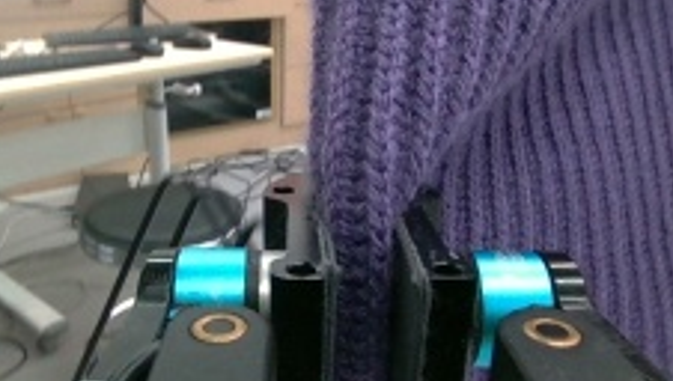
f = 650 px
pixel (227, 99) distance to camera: 116 in
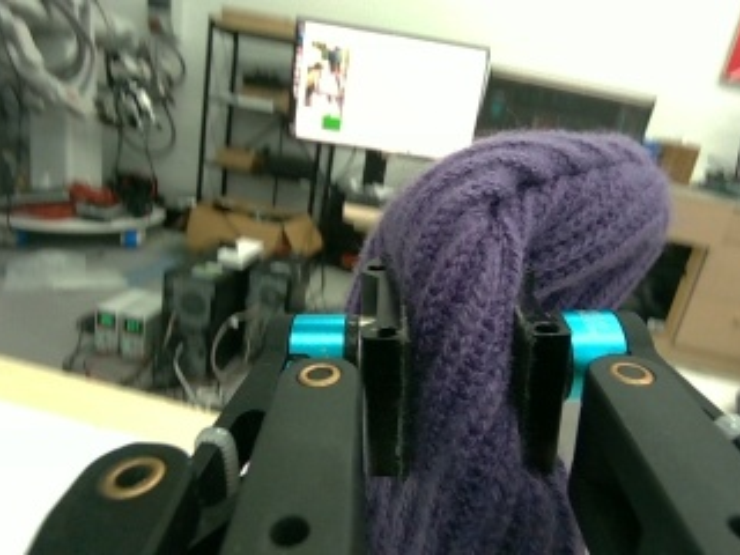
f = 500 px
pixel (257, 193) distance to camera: 130 in
